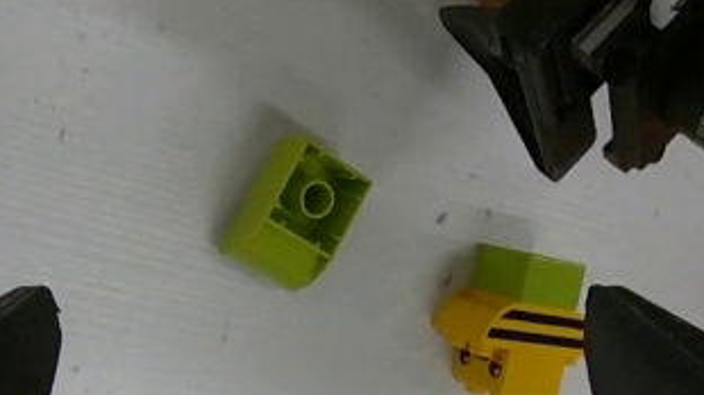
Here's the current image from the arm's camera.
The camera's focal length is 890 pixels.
After a horizontal flip of the picture, would the green lego at (532, 278) sit further to the right or left than the lime plastic brick at (305, 198)?
left
Pushing it toward the image centre, which direction does the green lego at (532, 278) go: left or right?
left
